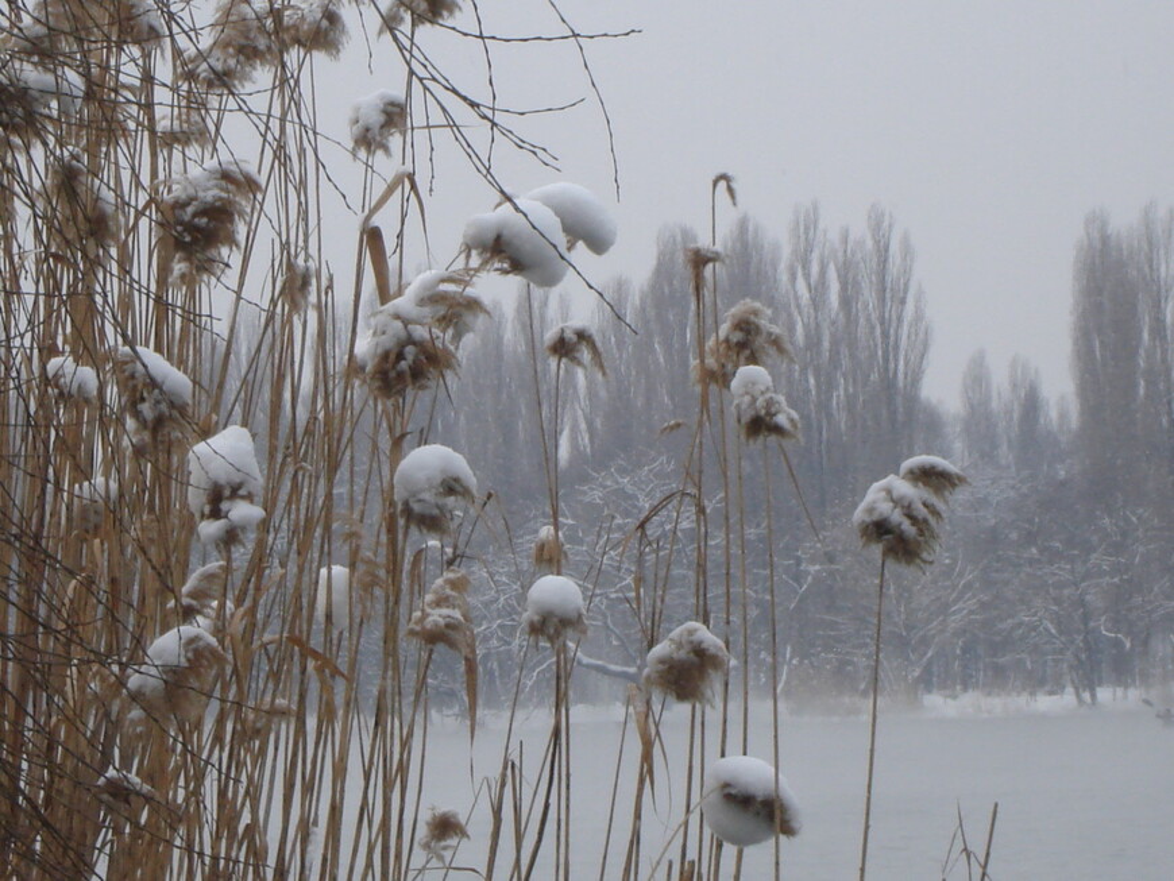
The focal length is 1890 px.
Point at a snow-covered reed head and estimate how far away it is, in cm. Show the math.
Pixel: (207, 215)
Edge pixels: (176, 282), (232, 159)
Size in the image = sqrt((232 - 176)^2 + (282 - 159)^2) = 135 px
Actual size: about 18.2 cm
Depth = focal length * actual size / size in the image = 1890 * 18.2 / 135 = 254.8 cm
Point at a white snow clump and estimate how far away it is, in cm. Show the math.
Pixel: (224, 486)
Edge pixels: (223, 541), (230, 425)
Size in the image = sqrt((230 - 223)^2 + (541 - 425)^2) = 116 px
Actual size: about 14.7 cm
Depth = focal length * actual size / size in the image = 1890 * 14.7 / 116 = 239.5 cm
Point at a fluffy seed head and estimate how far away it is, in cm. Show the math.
Pixel: (748, 802)
Edge pixels: (706, 775), (798, 833)
Size in the image = sqrt((798 - 706)^2 + (833 - 775)^2) = 109 px
Actual size: about 15.1 cm
Depth = focal length * actual size / size in the image = 1890 * 15.1 / 109 = 261.8 cm
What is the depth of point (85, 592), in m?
2.680
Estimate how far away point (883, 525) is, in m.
2.941
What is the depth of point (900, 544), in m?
2.943
